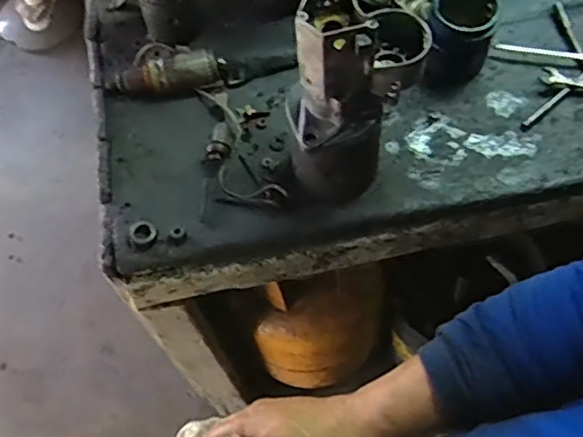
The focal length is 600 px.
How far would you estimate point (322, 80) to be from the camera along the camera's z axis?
623mm

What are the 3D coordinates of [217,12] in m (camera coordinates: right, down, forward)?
(-0.114, -0.318, 0.935)

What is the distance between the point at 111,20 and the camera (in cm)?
92.9

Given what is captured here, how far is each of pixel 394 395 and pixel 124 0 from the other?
741 millimetres

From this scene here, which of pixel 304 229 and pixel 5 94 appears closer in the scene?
pixel 304 229

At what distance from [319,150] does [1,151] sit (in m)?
1.714

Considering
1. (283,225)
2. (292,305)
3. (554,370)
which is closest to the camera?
(554,370)

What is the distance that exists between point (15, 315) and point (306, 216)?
119.3 cm

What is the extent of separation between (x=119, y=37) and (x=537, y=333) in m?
0.739

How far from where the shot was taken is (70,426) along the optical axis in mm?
1454

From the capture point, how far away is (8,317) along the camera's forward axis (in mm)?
1652

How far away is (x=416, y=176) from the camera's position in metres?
0.796

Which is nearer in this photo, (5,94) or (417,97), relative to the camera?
(417,97)

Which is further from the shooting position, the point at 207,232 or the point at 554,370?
the point at 207,232

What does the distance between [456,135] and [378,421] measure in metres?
0.476

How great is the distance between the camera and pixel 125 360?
4.856 feet

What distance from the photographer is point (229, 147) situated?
0.804m

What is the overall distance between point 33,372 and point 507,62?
4.386 feet

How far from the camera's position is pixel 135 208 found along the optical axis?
791 mm

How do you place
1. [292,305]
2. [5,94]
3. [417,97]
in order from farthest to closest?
[5,94] → [292,305] → [417,97]

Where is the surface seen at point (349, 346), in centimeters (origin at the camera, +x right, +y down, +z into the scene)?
(10.9, 24.3, 114.1)

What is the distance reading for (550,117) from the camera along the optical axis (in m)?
0.817

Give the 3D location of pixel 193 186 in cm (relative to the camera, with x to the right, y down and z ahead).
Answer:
(-13.1, -4.3, 81.2)
